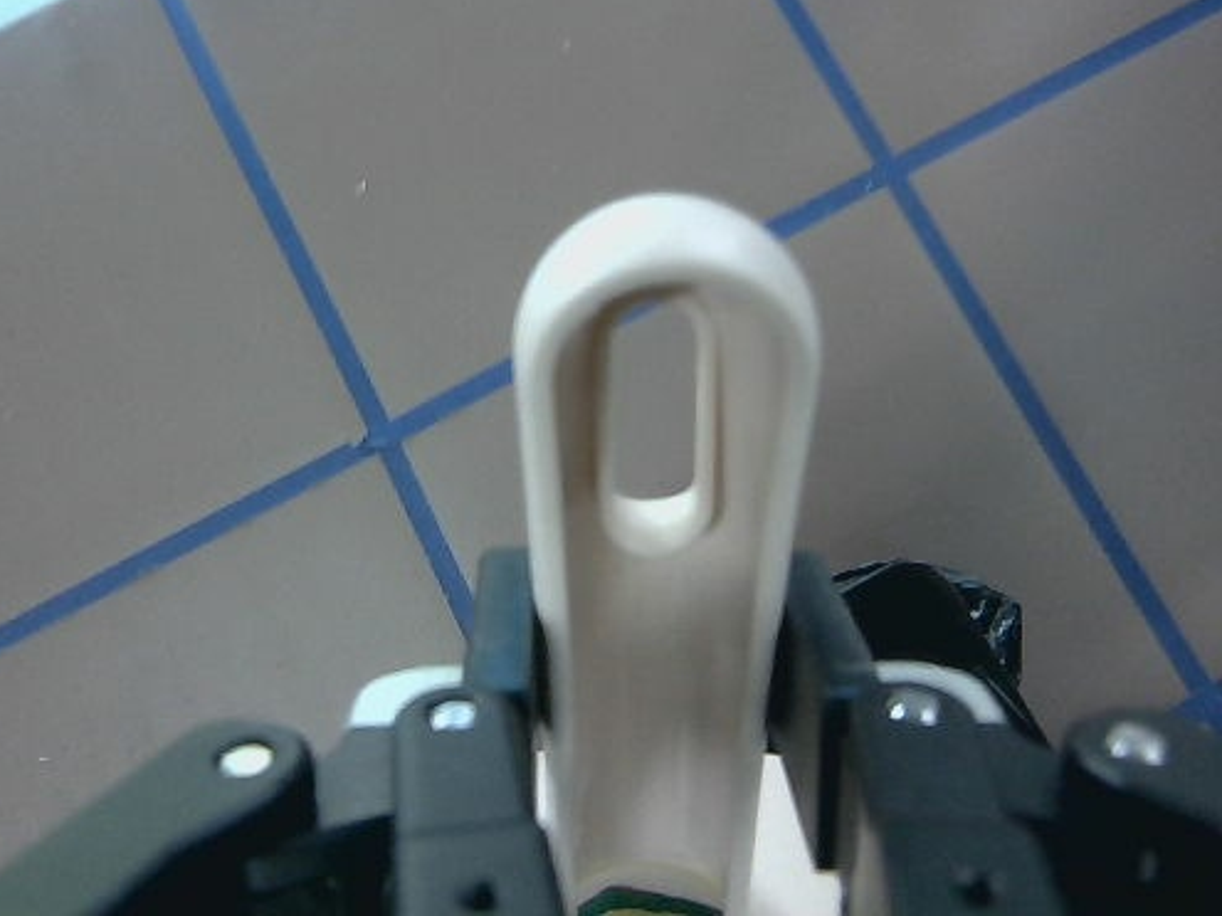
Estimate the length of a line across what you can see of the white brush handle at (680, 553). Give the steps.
Physical size ≈ 3.1 cm
Edges: (532, 553), (788, 553)
Apparent size = 788 - 532 = 256 px
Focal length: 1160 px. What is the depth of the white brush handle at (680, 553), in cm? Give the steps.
Depth = focal length * physical size / apparent size = 1160 * 3.1 / 256 = 14.0 cm
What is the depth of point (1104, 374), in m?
0.466
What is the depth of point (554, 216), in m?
0.488
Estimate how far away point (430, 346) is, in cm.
47.8
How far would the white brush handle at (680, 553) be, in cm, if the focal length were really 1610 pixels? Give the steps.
Depth = focal length * physical size / apparent size = 1610 * 3.1 / 256 = 19.5 cm
